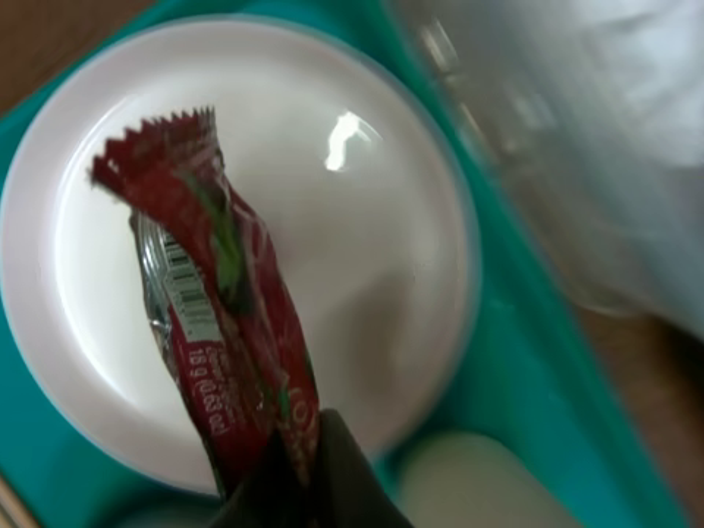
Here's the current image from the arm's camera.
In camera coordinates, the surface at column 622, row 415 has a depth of 20.8 cm.
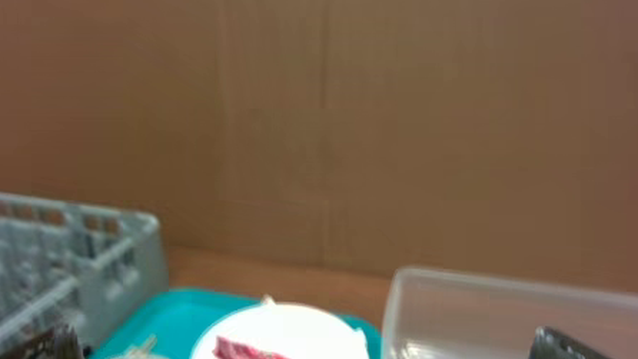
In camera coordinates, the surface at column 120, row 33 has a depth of 66.5 cm.
